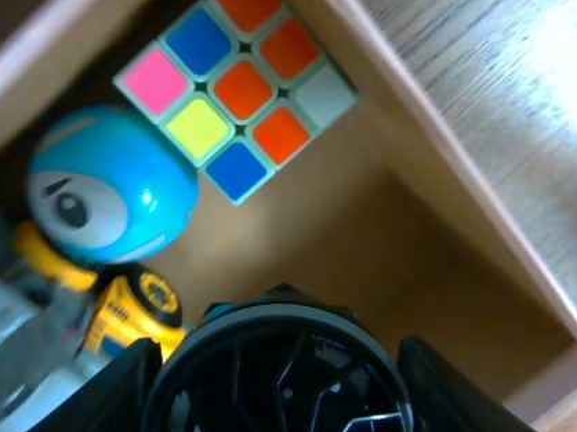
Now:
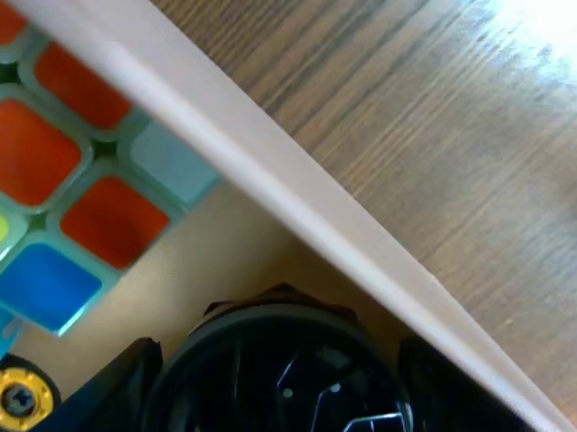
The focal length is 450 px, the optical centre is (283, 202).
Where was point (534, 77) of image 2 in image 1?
[528, 99]
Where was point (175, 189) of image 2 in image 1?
[315, 120]
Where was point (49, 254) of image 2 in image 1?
[242, 150]
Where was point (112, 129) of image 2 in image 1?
[290, 80]
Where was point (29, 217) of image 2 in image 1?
[237, 126]
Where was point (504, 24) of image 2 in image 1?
[507, 60]
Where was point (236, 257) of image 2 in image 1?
[314, 209]
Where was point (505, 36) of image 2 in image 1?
[507, 68]
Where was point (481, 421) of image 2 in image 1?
on the gripper
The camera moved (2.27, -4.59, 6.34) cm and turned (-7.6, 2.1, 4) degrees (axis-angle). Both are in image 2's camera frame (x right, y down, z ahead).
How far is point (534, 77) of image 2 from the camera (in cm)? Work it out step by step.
Match in image 1: (528, 99)
Lens distortion: small
With the camera's turn undone = (528, 99) rotated by (7.6, -2.1, -4) degrees = (507, 20)
Shift in y = 20 - 77 = -57 px
Pixels from centre = 20 - 202 = -182 px
Depth = (focal length * move down - pixels from centre * move ahead) / shift = (450 * (-4.59) - (-182) * 6.34) / (-57) = (-2065.5 - (-1153.88)) / (-57) = -911.62 / (-57) = 16.0 cm
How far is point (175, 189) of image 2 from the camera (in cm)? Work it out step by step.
Match in image 1: (315, 120)
Lens distortion: small
With the camera's turn undone = (315, 120) rotated by (7.6, -2.1, -4) degrees = (291, 55)
Shift in y = 55 - 189 = -134 px
Pixels from centre = 55 - 202 = -147 px
Depth = (focal length * move down - pixels from centre * move ahead) / shift = (450 * (-4.59) - (-147) * 6.34) / (-134) = (-2065.5 - (-931.98)) / (-134) = -1133.52 / (-134) = 8.5 cm
